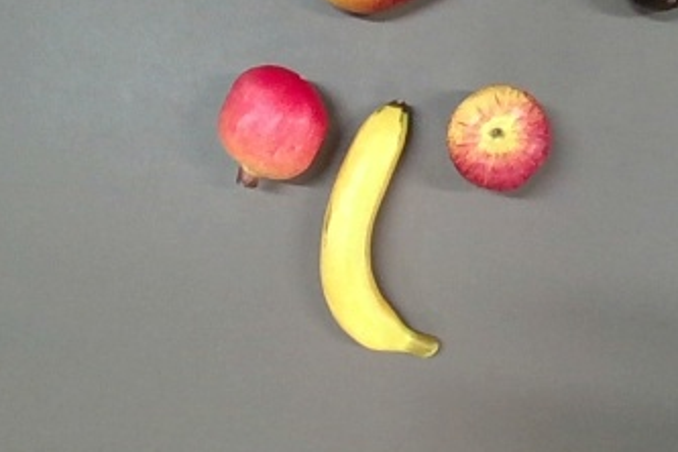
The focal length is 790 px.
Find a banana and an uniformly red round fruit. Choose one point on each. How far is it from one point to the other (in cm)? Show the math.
Banana: at (353, 296), depth ≈ 58.5 cm
Uniformly red round fruit: at (271, 115), depth ≈ 53.7 cm
Offset across the image ≈ 13.4 cm
Depth offset = 58.5 − 53.7 = 4.8 cm
Distance = √(offset across the image² + depth offset²) = √(13.4² + 4.8²) = 14.2 cm
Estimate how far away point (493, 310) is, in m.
0.614
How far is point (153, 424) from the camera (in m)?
0.644
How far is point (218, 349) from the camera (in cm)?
63.3
